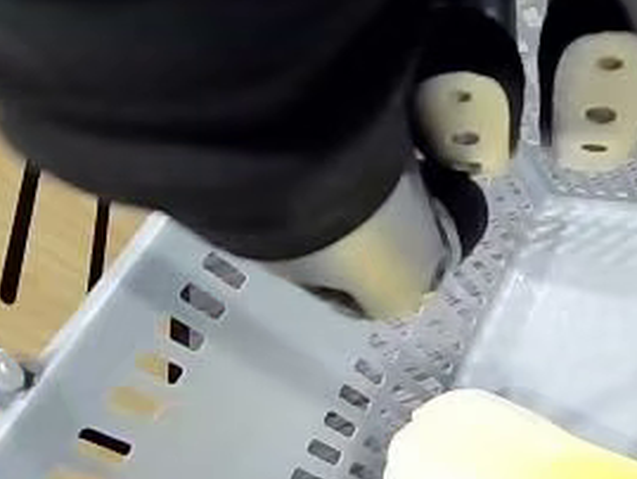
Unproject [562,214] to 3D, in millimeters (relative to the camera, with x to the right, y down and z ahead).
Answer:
(130, -13, 365)

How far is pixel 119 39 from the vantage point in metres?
0.06

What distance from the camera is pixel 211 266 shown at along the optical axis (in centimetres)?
27.0

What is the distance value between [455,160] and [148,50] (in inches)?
1.89

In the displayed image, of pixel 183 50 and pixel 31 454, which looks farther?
pixel 31 454

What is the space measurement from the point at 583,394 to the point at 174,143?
0.30m

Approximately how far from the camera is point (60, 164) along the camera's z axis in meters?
0.07

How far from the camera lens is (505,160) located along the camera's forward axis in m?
0.10

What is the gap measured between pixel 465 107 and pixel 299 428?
0.25 metres

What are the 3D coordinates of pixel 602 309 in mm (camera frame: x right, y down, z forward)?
(139, 35, 334)

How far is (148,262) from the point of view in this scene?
0.875 ft

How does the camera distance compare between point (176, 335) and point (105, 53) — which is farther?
point (176, 335)

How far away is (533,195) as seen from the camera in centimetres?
36.6

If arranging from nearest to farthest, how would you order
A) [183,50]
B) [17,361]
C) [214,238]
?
[183,50]
[214,238]
[17,361]

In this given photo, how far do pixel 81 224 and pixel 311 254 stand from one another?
0.79m

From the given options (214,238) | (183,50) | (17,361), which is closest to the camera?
(183,50)

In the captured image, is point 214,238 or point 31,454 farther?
point 31,454

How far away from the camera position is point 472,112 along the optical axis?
86 mm

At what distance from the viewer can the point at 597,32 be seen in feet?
0.23

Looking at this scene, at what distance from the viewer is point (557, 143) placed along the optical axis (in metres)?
0.09

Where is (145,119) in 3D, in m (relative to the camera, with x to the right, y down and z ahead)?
(-0.014, -0.010, 0.064)

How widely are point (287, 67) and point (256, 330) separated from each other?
0.766ft

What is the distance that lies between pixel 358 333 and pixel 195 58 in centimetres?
27.0
